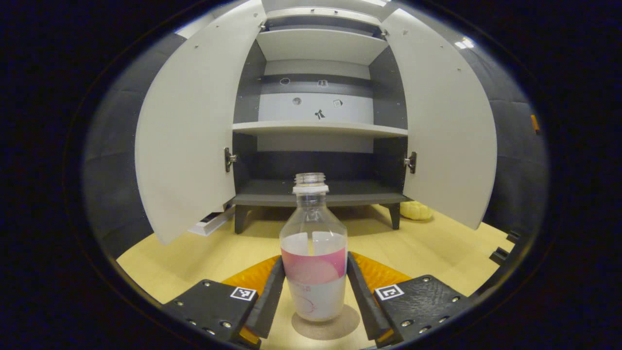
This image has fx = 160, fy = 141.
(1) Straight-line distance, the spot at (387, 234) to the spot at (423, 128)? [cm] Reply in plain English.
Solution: Straight-line distance, the spot at (387, 234) to the spot at (423, 128): 37.6 cm.
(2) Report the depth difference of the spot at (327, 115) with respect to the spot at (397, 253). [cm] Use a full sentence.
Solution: The front-to-back separation from the spot at (397, 253) back to the spot at (327, 115) is 29.5 cm.
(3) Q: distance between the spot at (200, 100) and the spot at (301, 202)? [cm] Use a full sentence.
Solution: The spot at (200, 100) and the spot at (301, 202) are 29.2 cm apart.
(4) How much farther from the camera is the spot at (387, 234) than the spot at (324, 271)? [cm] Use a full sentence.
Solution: The spot at (387, 234) sits deeper in the scene than the spot at (324, 271), by 32.0 cm.
